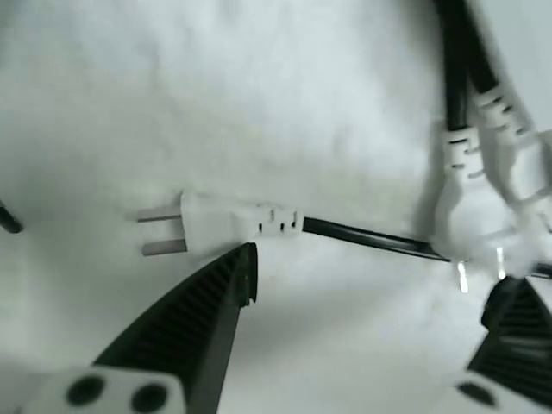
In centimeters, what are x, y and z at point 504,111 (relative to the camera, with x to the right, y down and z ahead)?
(6.5, -2.5, 11.0)

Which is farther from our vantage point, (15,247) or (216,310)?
(15,247)

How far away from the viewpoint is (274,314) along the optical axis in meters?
0.16

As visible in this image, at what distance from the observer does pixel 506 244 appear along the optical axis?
128 millimetres

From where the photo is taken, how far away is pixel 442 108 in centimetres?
11.7

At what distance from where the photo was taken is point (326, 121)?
0.400 ft

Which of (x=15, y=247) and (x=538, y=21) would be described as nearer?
(x=538, y=21)

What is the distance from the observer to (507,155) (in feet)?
0.38

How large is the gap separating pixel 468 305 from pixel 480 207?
4.5cm

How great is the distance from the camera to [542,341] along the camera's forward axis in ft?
0.28

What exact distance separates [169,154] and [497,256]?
0.375 feet

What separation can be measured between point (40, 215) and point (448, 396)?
142mm

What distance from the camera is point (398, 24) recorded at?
0.357 feet

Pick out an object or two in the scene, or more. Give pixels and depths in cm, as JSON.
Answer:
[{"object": "white two-prong plug", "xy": [220, 222], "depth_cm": 13.9}]

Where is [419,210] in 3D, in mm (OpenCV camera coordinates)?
(50, 3, 132)

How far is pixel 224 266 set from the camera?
121 mm

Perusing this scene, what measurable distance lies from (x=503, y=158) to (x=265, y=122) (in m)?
0.07

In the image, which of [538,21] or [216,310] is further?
[216,310]
